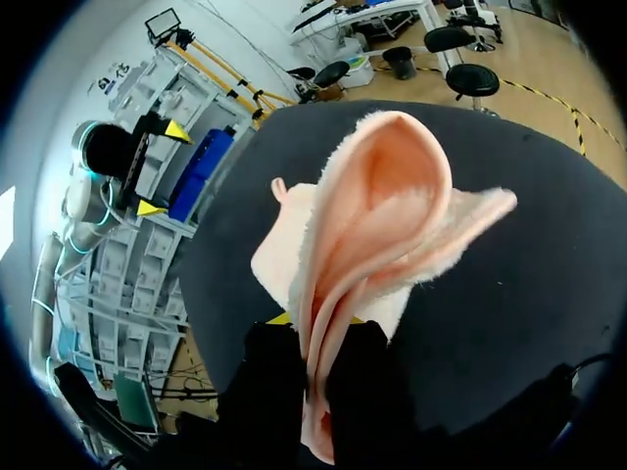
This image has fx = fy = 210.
Operator: What's the depth of pixel (283, 264) in this frame? A rough figure will do.
Robot: 26 cm
Operator: Please report the distance between the lens and pixel (327, 70). A rough figure will do.
Robot: 118 cm
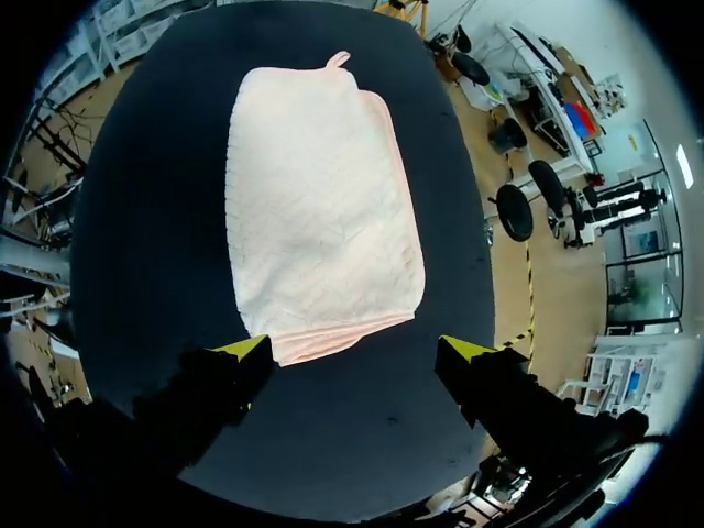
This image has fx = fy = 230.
Operator: What's the depth of pixel (495, 158) in this frame? A rough figure will do.
Robot: 142 cm
Operator: Please report the distance between the lens and pixel (473, 443). A rough figure will do.
Robot: 29 cm
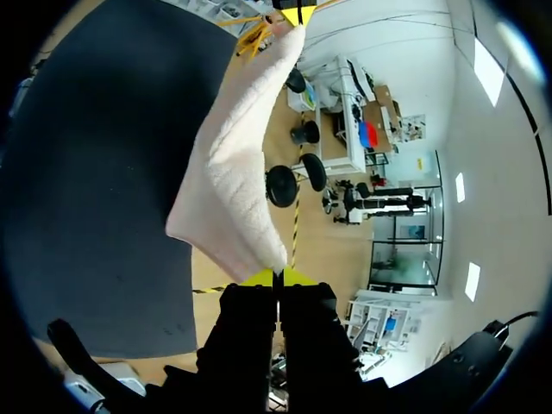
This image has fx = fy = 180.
Operator: What's the depth of pixel (178, 91) in this frame? A rough figure will do.
Robot: 38 cm
Operator: Please report the distance between the lens and pixel (391, 122). A rough figure will do.
Robot: 223 cm
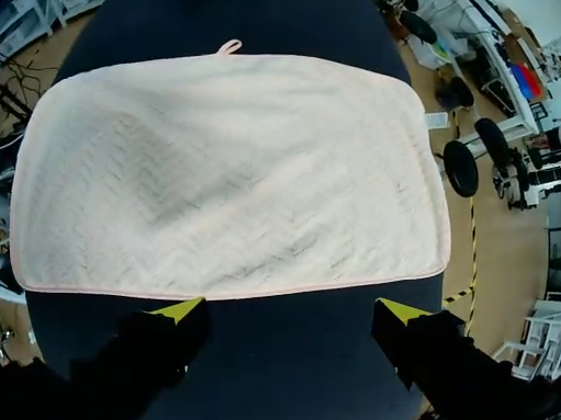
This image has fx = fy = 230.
Operator: What's the depth of pixel (111, 248) in this frame? A rough figure will do.
Robot: 22 cm
Operator: Please report the distance between the lens and pixel (415, 327). A rough figure will do.
Robot: 7 cm
